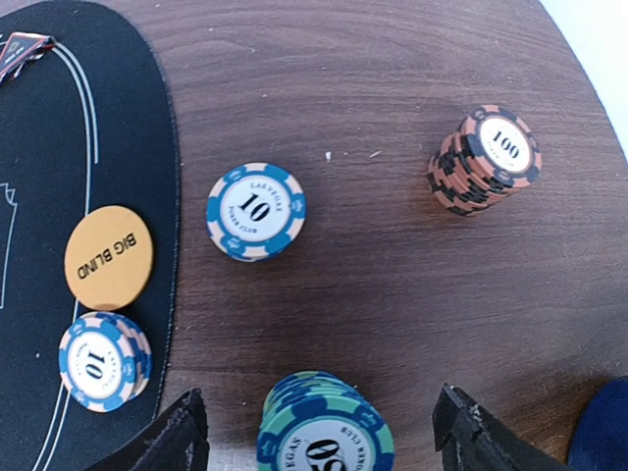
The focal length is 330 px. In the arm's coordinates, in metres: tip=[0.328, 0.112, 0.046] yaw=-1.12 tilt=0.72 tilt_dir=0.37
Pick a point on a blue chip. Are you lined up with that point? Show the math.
Blue chip: pixel (256, 205)
Spot straight below the gripper: (324, 411)
Error right in the picture ≈ -0.024 m
Error up in the picture ≈ 0.075 m
Picture right, in the arm's axes = (cos(yaw), sin(yaw)) = (cos(-1.12), sin(-1.12)) = (0.436, -0.900)
Picture up, in the arm's axes = (-sin(yaw), cos(yaw)) = (0.900, 0.436)
Move = error right × picture right + error up × picture up = -0.024 × (0.436, -0.900) + 0.075 × (0.900, 0.436) = (0.057, 0.054) m
Target = tip + move = (0.328, 0.112) + (0.057, 0.054) = (0.385, 0.166) m
Distance to move = √(0.057² + 0.054²) = 0.079 m
Lined up (within 0.02 m)? 0.079 ≥ 0.02, so no
